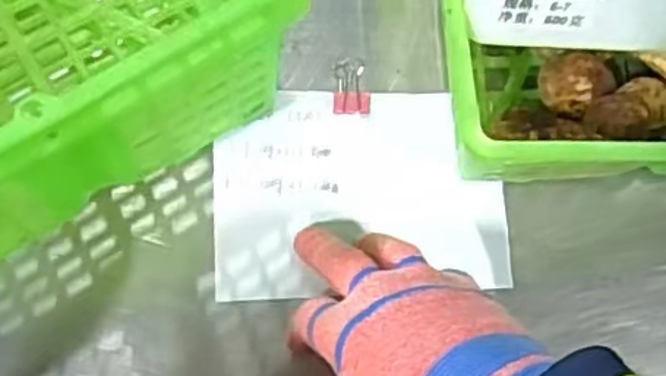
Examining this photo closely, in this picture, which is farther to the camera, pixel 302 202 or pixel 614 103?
pixel 302 202

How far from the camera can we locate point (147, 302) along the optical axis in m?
0.41

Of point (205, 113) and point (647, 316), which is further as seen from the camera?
point (647, 316)

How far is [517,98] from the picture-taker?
43.4 centimetres

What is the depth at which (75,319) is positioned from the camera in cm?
40.4

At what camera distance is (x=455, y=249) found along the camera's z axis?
41.9cm

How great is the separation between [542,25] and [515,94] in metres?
0.10

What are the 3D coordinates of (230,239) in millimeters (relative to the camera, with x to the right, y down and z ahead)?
(-51, 26, 413)

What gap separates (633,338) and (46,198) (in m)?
0.28

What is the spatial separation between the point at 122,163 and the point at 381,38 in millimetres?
169

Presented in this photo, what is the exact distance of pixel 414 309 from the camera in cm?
31.5

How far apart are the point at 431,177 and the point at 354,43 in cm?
8.5

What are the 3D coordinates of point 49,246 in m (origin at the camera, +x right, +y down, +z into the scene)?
(-0.142, 0.029, 0.412)

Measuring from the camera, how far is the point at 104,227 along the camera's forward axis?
1.361ft

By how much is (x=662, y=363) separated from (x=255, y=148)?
0.746 feet

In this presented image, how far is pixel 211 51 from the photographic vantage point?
0.29m

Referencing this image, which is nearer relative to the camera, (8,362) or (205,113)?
(205,113)

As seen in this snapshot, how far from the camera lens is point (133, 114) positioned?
0.991 ft

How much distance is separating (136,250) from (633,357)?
252 mm

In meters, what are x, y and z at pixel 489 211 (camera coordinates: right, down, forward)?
(0.080, 0.012, 0.422)

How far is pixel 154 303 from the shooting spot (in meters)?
0.41
